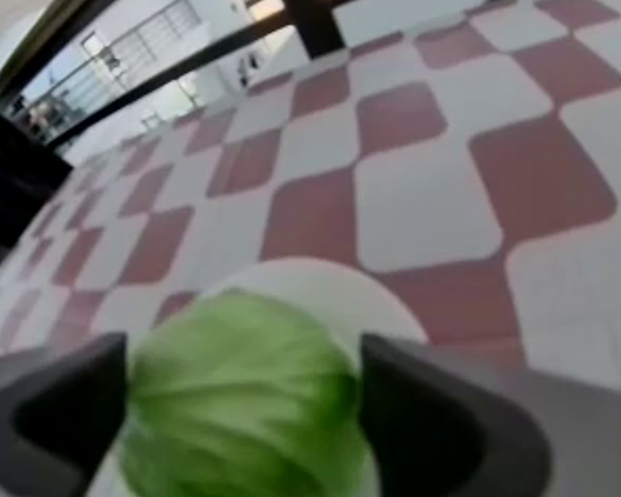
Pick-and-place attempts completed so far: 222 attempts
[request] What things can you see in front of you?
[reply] I can see a leafy green vegetable, a white plate, a red-and-white checked tablecloth, my dark gripper fingers and a railing in the background.
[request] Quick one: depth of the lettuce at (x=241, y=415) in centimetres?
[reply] 7.7
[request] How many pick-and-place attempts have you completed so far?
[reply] I have completed 222 pick-and-place attempts so far.
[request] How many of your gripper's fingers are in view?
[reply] Two fingers
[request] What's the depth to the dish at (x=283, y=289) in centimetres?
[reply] 17.3
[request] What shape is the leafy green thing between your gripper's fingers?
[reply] Roughly round, like a ball
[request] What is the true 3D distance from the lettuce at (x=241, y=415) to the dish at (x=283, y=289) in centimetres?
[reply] 9.8
